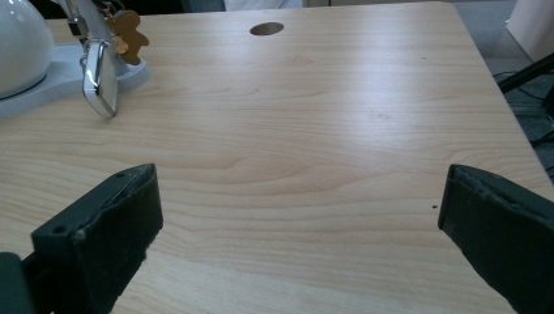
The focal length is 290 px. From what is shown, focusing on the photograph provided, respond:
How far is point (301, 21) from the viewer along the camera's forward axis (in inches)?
16.27

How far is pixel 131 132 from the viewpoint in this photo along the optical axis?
26.1cm

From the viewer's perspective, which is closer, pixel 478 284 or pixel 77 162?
pixel 478 284

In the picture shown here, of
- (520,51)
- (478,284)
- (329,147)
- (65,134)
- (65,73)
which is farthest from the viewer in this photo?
(520,51)

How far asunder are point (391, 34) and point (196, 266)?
0.338m

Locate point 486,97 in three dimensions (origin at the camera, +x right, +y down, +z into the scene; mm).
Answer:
(178, -50, 238)

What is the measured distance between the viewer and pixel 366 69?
29.3 centimetres

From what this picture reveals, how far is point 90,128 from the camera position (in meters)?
0.275

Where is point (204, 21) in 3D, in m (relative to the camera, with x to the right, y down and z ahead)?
(-0.118, -0.221, 0.463)

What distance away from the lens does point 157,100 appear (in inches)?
11.78

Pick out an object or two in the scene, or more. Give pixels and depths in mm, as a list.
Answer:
- bowl (22, 45): 291 mm
- fob (99, 79): 261 mm
- small brown bear-shaped charm (127, 35): 307 mm

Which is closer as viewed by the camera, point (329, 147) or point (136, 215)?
point (136, 215)

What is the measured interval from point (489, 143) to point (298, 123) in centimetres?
14.1

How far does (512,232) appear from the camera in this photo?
64mm

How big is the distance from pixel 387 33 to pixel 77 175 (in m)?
0.363

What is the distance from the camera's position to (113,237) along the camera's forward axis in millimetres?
64

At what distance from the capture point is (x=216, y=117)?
0.262m

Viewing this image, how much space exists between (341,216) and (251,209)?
5.7cm
